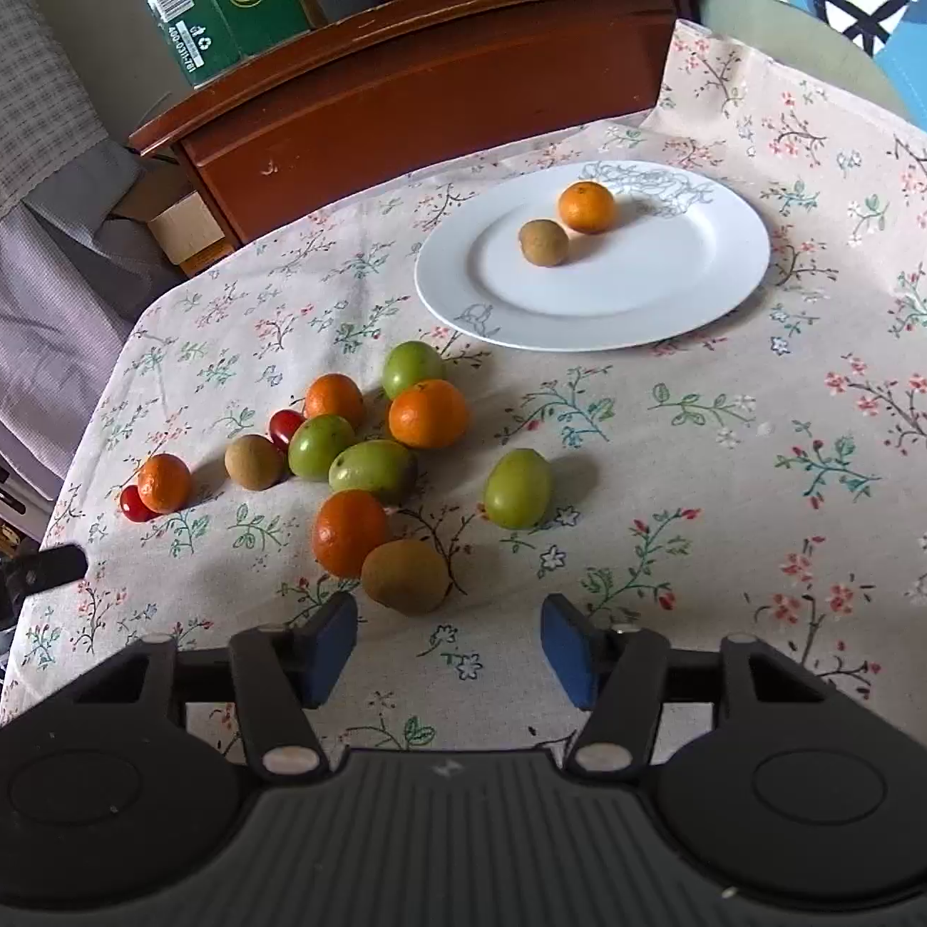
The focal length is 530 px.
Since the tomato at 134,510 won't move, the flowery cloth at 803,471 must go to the left in the image to meet it.
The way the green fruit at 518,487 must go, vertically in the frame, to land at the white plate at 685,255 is up.
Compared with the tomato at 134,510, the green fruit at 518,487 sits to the right in the photo.
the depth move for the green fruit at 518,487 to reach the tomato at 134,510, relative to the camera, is farther
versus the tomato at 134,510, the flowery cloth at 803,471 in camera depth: closer
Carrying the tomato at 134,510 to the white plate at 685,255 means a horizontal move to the right in the frame.
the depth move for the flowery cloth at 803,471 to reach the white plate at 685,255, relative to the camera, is farther
